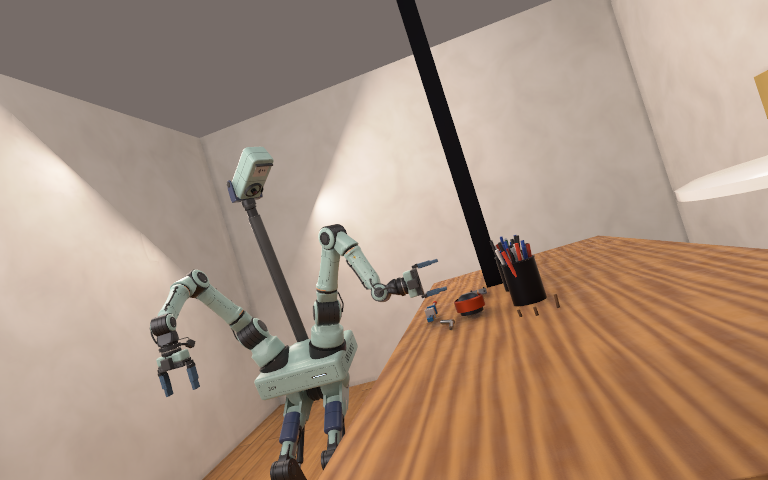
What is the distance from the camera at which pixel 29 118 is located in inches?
100.20

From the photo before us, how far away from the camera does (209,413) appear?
3239 mm

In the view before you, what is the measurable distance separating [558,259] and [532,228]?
1551mm

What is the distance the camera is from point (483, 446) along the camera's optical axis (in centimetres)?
62.4

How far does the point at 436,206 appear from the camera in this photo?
12.759 ft

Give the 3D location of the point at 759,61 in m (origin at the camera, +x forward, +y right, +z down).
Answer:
(2.229, 1.840, -0.875)

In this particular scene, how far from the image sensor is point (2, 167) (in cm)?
230.3

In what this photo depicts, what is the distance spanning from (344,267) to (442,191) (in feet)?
3.578

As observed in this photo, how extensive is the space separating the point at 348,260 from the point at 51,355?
1.680m

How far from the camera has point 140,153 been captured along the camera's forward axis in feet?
11.085

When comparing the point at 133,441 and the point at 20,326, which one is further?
the point at 133,441

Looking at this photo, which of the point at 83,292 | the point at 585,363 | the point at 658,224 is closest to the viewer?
the point at 585,363

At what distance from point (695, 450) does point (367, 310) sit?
360.6 centimetres

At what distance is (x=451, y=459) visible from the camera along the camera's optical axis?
0.616 meters

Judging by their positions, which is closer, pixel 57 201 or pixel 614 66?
pixel 57 201

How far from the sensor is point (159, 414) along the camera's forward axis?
2.797 metres

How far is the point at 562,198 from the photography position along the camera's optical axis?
3.702m

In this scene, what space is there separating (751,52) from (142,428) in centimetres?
383.4

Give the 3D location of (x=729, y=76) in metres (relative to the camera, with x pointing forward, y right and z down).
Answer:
(2.480, 1.884, -0.892)

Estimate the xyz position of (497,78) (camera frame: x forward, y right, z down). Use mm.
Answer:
(3764, 939, -1336)

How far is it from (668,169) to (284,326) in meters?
3.450

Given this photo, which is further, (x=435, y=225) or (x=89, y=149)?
(x=435, y=225)

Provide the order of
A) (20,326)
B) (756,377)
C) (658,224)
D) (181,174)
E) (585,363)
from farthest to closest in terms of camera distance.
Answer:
(181,174), (658,224), (20,326), (585,363), (756,377)
